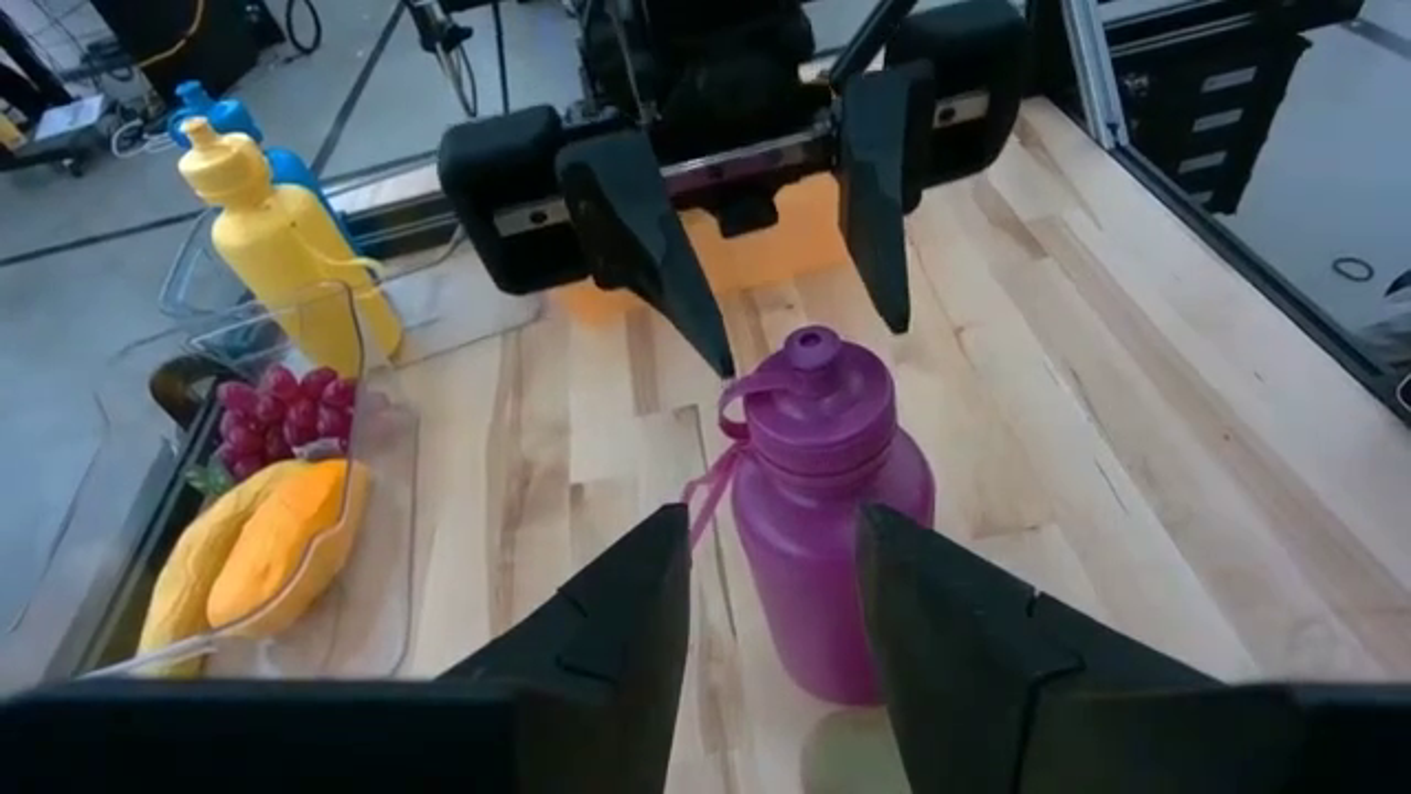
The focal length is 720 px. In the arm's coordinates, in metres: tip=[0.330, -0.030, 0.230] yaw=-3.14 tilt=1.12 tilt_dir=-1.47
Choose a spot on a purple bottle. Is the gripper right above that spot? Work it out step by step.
Purple bottle: at (825, 459)
Spot straight below the gripper: below the image
Error right in the image ≈ 0.009 m
Error up in the image ≈ 0.069 m
Image right, in the arm's axes = (cos(yaw), sin(yaw)) = (cos(-3.14), sin(-3.14)) = (-1.000, -0.002)
Image up, in the arm's axes = (-sin(yaw), cos(yaw)) = (0.002, -1.000)
Move = error right · image right + error up · image up = 0.009 · (-1.000, -0.002) + 0.069 · (0.002, -1.000) = (-0.009, -0.069) m
New position = tip + move = (0.330, -0.030) + (-0.009, -0.069) = (0.321, -0.099) m
Distance to move = √((-0.009)² + (-0.069)²) = 0.070 m
Lined up (within 0.02 m)? 0.070 ≥ 0.02, so no
